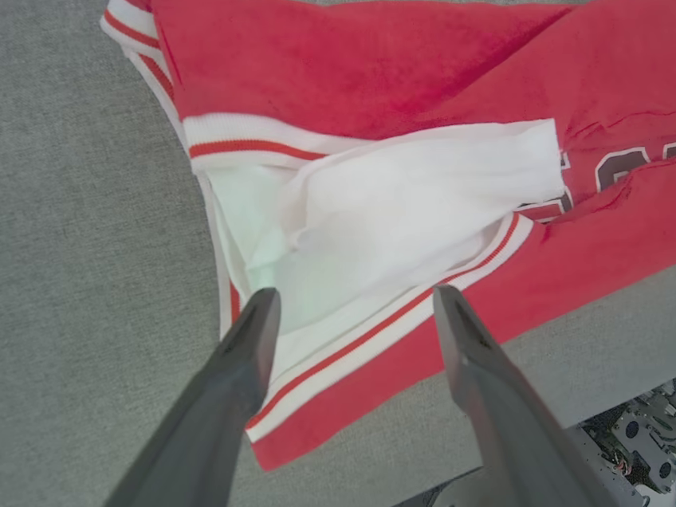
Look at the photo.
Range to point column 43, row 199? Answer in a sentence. The estimated depth of point column 43, row 199 from the camera is 161 mm.
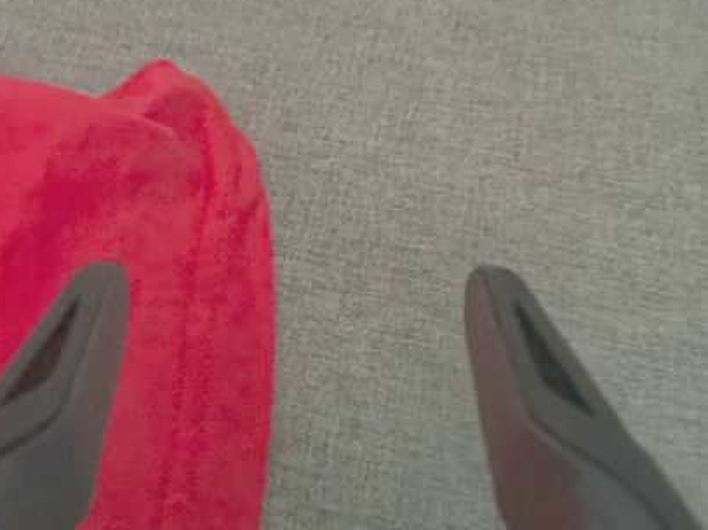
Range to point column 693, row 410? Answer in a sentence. The estimated depth of point column 693, row 410 from the camera is 179 mm.
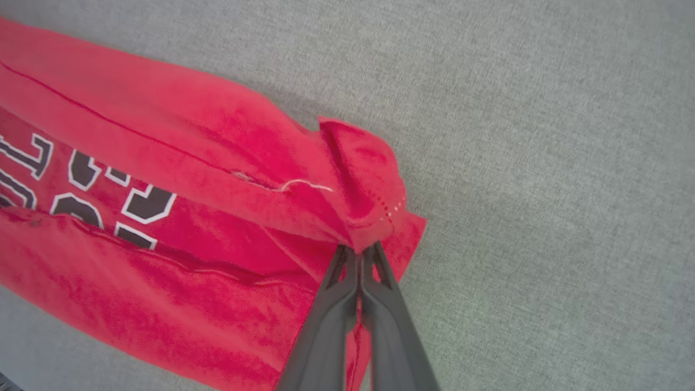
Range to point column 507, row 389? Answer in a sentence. The estimated depth of point column 507, row 389 from the camera is 156 mm.
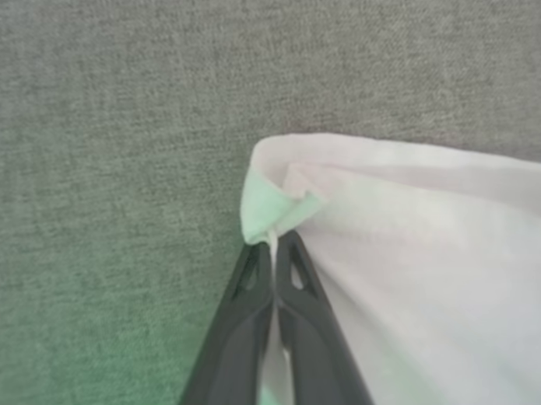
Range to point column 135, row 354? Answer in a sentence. The estimated depth of point column 135, row 354 from the camera is 104 mm.
